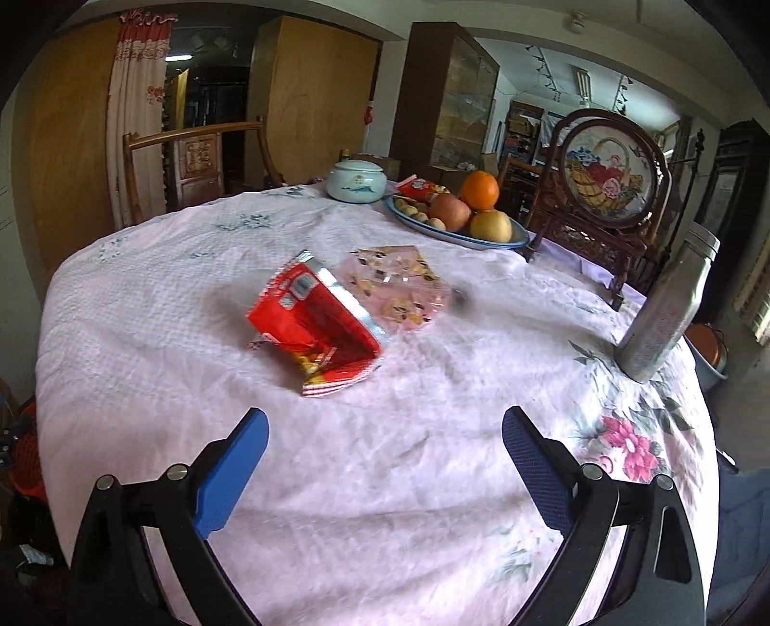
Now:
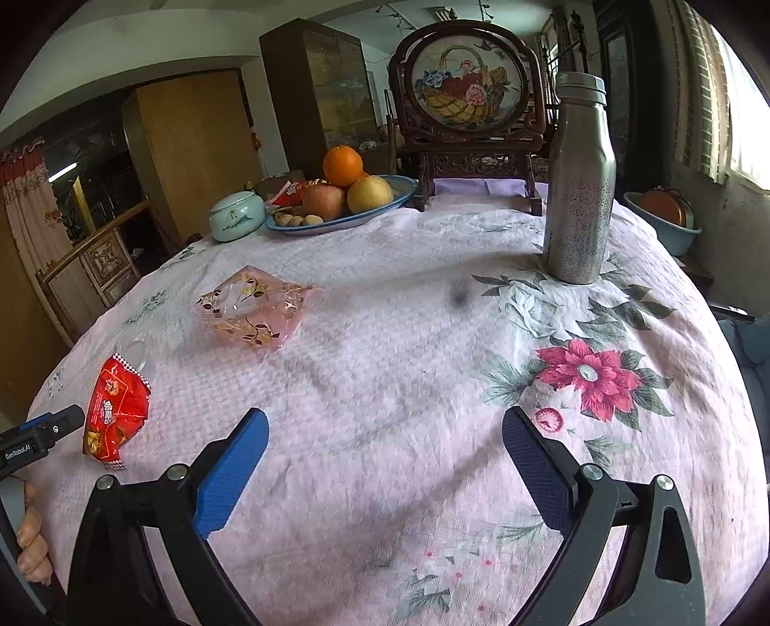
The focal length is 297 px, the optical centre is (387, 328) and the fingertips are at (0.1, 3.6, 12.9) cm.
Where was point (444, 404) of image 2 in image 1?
[545, 429]
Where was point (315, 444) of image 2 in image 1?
[449, 425]
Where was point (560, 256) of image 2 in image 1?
[631, 354]
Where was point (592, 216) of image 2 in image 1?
[667, 336]
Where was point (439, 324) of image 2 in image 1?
[544, 367]
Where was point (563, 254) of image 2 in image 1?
[634, 354]
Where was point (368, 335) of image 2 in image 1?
[494, 353]
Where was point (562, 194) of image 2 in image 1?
[655, 311]
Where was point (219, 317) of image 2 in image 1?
[378, 277]
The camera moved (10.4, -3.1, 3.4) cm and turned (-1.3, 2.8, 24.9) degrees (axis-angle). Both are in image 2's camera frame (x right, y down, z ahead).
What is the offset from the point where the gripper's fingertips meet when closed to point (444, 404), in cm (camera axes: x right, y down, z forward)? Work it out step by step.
In image 1: (545, 429)
Lens distortion: too large to triangulate
Depth ~ 18.2 cm
Right of the camera ~ 3.6 cm
Down from the camera ~ 4.9 cm
From the fingertips = (right, down, depth) - fingertips = (3.6, 4.9, 18.2) - (0.1, 3.6, 12.9) = (3.5, 1.3, 5.3) cm
Would the fingertips close on that exact spot? no
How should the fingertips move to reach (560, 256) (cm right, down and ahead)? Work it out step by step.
In image 1: (631, 354)
Lens distortion: too large to triangulate
Depth ~ 26.2 cm
Right of the camera ~ 17.8 cm
Down from the camera ~ -7.3 cm
From the fingertips = (right, down, depth) - fingertips = (17.8, -7.3, 26.2) - (0.1, 3.6, 12.9) = (17.7, -10.9, 13.3) cm
Would the fingertips close on that exact spot? no
